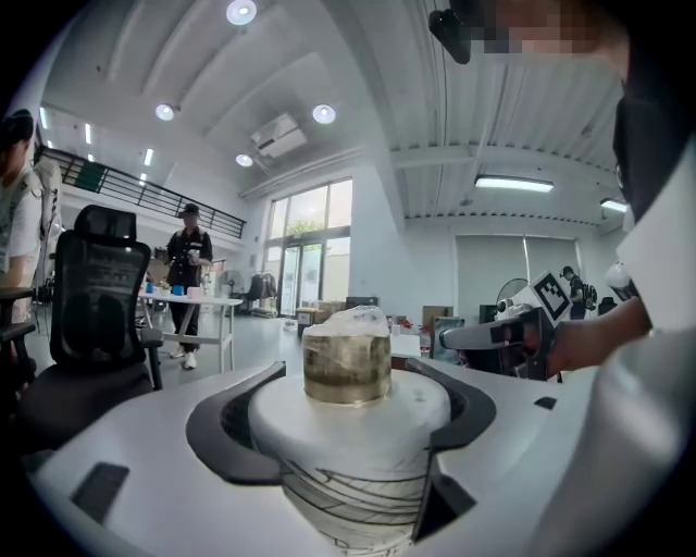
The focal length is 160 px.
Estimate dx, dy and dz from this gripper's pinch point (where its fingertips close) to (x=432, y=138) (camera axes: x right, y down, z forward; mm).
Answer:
(967, -1658, 1287)

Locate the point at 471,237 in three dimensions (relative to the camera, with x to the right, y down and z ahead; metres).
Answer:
(2.695, -0.908, 2.989)

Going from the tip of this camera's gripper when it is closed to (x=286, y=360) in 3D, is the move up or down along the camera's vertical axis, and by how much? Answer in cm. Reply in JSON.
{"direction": "down", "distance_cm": 96.0}

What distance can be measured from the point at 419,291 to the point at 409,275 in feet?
1.259

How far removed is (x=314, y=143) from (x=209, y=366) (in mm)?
5860

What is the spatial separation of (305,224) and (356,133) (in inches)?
124.27

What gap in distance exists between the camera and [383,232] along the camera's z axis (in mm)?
3700

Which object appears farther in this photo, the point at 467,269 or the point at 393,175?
the point at 467,269

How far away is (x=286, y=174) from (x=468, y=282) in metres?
5.976

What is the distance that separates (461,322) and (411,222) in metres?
2.331

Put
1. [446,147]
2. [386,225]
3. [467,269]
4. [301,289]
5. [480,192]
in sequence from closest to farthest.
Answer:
[446,147] < [480,192] < [467,269] < [386,225] < [301,289]

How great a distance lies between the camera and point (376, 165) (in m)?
1.704

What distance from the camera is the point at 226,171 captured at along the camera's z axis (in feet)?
15.654

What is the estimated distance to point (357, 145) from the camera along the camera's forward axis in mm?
3813

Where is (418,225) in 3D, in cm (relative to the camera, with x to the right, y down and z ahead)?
(160.0, -120.7, 339.9)

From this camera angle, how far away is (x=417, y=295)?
10.741 ft

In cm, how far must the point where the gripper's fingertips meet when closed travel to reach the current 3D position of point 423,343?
287.6

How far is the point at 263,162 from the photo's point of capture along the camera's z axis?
4.640 meters

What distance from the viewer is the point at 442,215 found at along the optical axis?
315.8 centimetres

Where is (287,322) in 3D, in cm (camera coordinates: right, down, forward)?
(-138.0, 100.9, 367.3)

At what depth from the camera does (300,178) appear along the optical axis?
193.06 inches

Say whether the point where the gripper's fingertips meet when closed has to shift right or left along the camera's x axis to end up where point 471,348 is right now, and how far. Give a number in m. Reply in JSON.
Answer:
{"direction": "right", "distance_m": 0.145}

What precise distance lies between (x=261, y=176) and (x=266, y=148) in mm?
1664

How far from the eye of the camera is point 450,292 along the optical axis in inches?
118.61

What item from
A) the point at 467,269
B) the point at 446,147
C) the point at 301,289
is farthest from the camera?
the point at 301,289

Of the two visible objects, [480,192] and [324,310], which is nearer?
[480,192]
